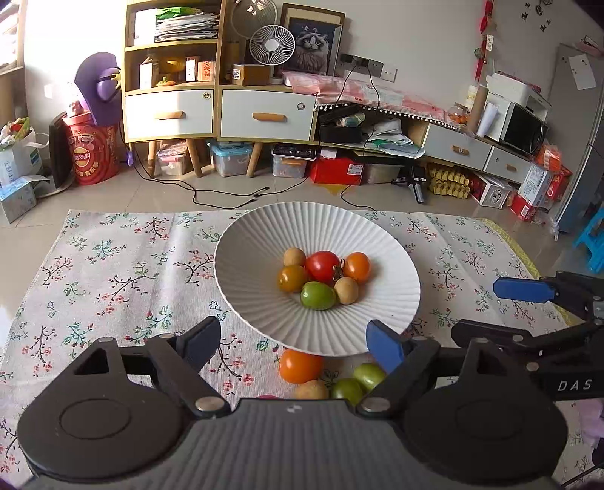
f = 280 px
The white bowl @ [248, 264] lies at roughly 11.1 inches from the camera.
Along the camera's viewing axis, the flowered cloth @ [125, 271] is 10.9 inches out.
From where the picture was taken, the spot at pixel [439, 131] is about 42.8 inches away.
